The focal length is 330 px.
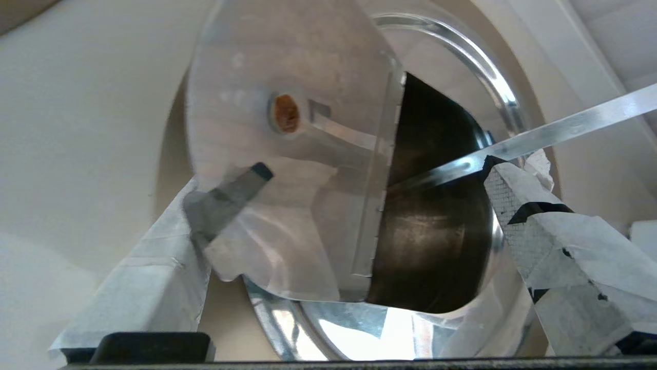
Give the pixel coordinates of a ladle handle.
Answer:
[564,124]

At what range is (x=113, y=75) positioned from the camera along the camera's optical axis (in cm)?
13.1

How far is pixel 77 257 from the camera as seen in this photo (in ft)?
0.390

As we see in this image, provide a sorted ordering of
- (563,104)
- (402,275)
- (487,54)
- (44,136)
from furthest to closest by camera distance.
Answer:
(563,104), (487,54), (402,275), (44,136)

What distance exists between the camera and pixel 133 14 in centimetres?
13.7

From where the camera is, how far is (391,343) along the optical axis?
0.165 meters

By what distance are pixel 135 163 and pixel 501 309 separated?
0.221 m

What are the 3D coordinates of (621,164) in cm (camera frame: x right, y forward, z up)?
(31.2, 35.1, 2.2)

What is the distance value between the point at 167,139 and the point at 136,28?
48mm

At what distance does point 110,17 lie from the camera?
0.437 ft

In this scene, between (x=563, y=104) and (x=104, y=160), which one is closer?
(x=104, y=160)

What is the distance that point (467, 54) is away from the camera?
227 mm

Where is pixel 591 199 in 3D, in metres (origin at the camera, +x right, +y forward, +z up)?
(0.248, 0.311, -0.013)

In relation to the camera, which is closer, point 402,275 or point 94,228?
point 94,228

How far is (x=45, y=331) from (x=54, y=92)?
0.085 meters

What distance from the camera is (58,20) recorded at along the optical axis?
0.125 meters

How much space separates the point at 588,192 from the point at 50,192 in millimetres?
393

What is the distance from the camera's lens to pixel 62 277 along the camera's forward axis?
0.116m
